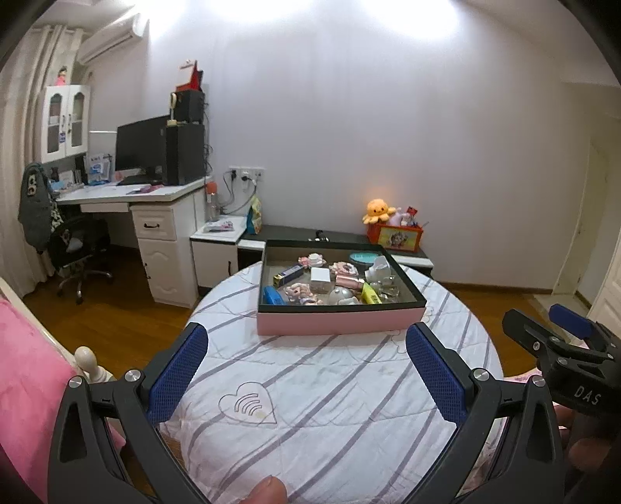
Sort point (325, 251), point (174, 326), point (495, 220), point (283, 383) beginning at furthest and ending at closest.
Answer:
point (495, 220) > point (174, 326) > point (325, 251) > point (283, 383)

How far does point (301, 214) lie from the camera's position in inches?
62.80

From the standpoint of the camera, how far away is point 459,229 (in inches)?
61.44

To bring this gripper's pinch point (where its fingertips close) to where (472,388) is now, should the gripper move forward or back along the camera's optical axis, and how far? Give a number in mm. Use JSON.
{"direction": "back", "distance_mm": 74}

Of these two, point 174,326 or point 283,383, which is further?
point 174,326

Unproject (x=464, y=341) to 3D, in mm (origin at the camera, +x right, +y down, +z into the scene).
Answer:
(288, 156, 342)

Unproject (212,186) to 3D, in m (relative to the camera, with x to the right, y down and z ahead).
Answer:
(-0.596, -0.445, 1.418)

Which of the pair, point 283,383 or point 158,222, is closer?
point 283,383

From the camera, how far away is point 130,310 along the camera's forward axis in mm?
1239

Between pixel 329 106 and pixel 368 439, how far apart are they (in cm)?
156.2

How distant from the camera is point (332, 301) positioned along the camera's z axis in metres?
0.389

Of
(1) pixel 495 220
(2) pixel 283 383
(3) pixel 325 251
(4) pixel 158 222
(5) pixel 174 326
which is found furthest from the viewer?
(1) pixel 495 220

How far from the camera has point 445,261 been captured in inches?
66.22

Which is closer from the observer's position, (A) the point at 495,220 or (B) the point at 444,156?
(B) the point at 444,156

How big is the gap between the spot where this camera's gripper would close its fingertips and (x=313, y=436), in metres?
0.181

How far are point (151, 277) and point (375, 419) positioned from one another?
4.818 ft

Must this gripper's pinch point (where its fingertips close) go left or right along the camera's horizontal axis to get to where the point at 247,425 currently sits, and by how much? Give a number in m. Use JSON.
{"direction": "left", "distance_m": 0.063}

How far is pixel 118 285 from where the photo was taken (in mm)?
1426

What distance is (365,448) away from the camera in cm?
19.2

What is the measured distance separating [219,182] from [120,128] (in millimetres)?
953

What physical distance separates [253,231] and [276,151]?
1.764ft

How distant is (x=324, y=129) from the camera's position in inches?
52.88

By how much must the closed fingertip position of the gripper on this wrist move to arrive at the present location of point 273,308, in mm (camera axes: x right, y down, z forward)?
(-43, 41, 202)

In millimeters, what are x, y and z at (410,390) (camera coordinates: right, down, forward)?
(144, 185, 265)

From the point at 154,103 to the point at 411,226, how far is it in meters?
2.030

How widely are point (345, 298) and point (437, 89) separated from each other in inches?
64.65

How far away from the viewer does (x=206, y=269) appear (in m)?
1.392
